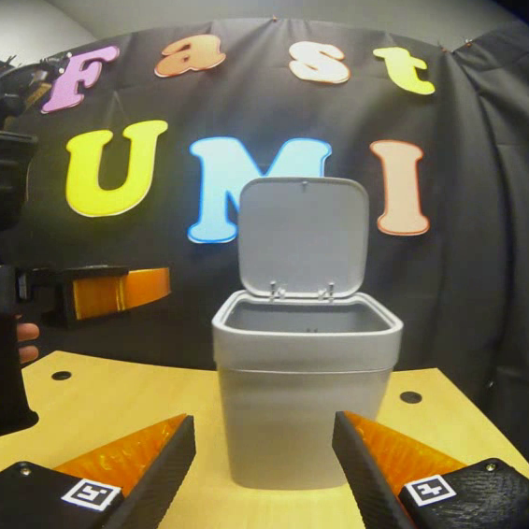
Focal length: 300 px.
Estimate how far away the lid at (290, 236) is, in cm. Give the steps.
Real size ~ 20.6 cm
Edges: (237, 236), (366, 238)
Apparent size = sqrt((366 - 237)**2 + (238 - 236)**2) = 129 px
Depth = focal length * real size / apparent size = 300 * 20.6 / 129 = 47.9 cm
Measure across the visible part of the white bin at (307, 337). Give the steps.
Real size ~ 18.7 cm
Edges: (213, 333), (400, 333)
Apparent size = 400 - 213 = 187 px
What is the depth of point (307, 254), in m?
0.467
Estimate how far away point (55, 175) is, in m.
0.611
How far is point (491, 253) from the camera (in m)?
0.742
